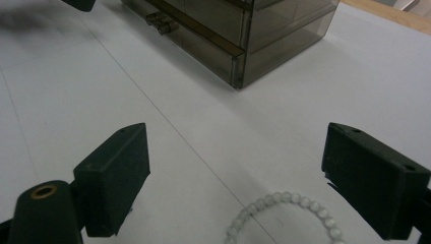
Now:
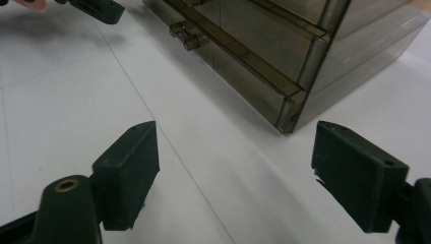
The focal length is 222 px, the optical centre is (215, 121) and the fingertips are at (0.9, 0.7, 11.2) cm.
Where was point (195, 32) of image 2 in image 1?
[167, 20]
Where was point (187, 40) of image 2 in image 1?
[160, 26]
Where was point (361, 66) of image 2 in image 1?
[286, 37]
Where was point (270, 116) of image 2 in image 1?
[226, 78]
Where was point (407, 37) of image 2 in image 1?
[321, 18]
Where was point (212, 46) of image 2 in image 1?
[181, 29]
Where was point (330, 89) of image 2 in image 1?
[266, 53]
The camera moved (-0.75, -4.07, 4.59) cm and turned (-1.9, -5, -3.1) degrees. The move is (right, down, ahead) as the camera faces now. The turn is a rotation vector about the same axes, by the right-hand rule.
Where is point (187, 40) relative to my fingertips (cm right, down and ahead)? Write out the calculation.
Match in image 1: (160, 26)
Lens distortion: small
Without the rotation = (160, 26) rotated by (1.9, 5, 3.1) degrees = (185, 17)
Parallax in y = 17 − 40 = -23 px
Pixels from centre = 17 − 121 = -104 px
Depth = (focal length × move down − pixels from centre × move ahead) ÷ parallax = (222 × (-4.07) − (-104) × 4.59) ÷ (-23) = (-903.54 − (-477.36)) ÷ (-23) = -426.18 ÷ (-23) = 18.5 cm
Right of the camera = (x − centre x) × depth ÷ focal length = (187 − 215) × 18.5 ÷ 222 = -2.3 cm
Down from the camera = (y − centre y) × depth ÷ focal length = (40 − 121) × 18.5 ÷ 222 = -6.8 cm
Offset = (right, down, depth) − fingertips = (-2.3, -6.8, 18.5) − (0.9, 0.7, 11.2) = (-3.2, -7.5, 7.3) cm
Would the fingertips close on that exact spot? no
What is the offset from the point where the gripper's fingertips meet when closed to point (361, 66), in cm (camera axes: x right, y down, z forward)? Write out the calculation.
Match in image 1: (286, 37)
Lens distortion: small
Without the rotation = (286, 37) rotated by (1.9, 5, 3.1) degrees = (314, 30)
Parallax in x = 314 − 361 = -47 px
Pixels from centre = 314 − 215 = 99 px
Depth = (focal length × move right − pixels from centre × move ahead) ÷ parallax = (222 × (-0.75) − 99 × 4.59) ÷ (-47) = (-166.5 − 454.41) ÷ (-47) = -620.91 ÷ (-47) = 13.2 cm
Right of the camera = (x − centre x) × depth ÷ focal length = (361 − 215) × 13.2 ÷ 222 = 8.7 cm
Down from the camera = (y − centre y) × depth ÷ focal length = (66 − 121) × 13.2 ÷ 222 = -3.3 cm
Offset = (right, down, depth) − fingertips = (8.7, -3.3, 13.2) − (0.9, 0.7, 11.2) = (7.8, -4.0, 2.0) cm
Would the fingertips close on that exact spot? no
